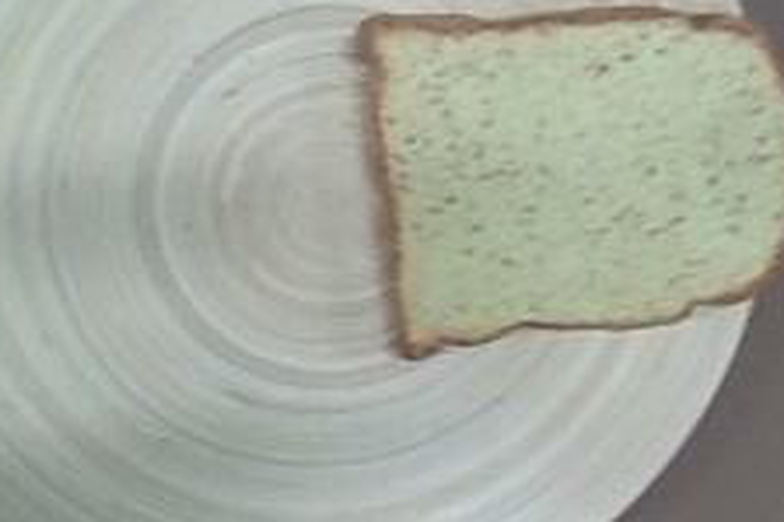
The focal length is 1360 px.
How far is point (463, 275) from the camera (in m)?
0.459
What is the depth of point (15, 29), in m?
0.402
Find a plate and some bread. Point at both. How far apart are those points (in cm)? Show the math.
Plate: at (106, 243), depth ≈ 43.7 cm
Bread: at (589, 169), depth ≈ 45.4 cm
Difference across the image ≈ 15.7 cm
Depth difference = 45.4 - 43.7 = 1.7 cm
Total distance = √(difference across the image² + depth difference²) = √(15.7² + 1.7²) = 15.8 cm
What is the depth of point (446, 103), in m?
0.443
